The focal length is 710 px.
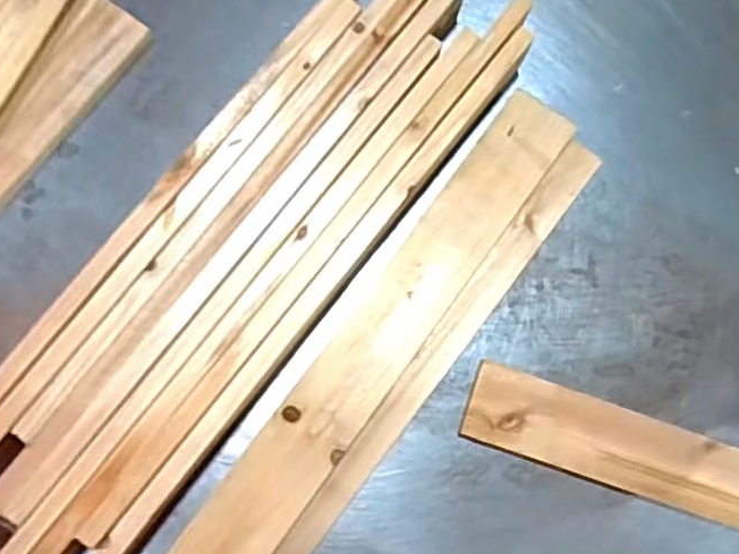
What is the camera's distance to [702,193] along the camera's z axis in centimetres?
58.1

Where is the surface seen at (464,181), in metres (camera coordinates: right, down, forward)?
(0.076, -0.075, 0.552)

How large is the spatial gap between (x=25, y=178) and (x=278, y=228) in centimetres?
20.0

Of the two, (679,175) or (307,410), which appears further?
(679,175)

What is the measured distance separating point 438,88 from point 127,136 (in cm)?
24.4

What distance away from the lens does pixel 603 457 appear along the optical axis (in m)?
0.531

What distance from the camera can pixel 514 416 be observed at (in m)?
0.536

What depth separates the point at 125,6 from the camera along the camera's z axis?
0.565 m

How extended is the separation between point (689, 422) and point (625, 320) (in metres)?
0.098

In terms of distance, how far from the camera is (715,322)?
564mm

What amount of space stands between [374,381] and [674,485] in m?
0.247

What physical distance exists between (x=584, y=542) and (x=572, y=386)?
120 millimetres

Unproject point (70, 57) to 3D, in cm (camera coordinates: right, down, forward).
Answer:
(-22.0, -16.4, 55.7)

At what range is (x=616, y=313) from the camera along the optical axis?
561 millimetres

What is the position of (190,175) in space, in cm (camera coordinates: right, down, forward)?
(-12.2, -7.1, 51.0)

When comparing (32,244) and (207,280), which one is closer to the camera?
(207,280)

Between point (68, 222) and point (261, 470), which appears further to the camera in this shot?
point (68, 222)

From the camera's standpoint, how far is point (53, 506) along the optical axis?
47.9 cm

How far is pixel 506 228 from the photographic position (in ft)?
1.794

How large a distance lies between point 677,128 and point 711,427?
255 millimetres

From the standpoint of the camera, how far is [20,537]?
0.472m
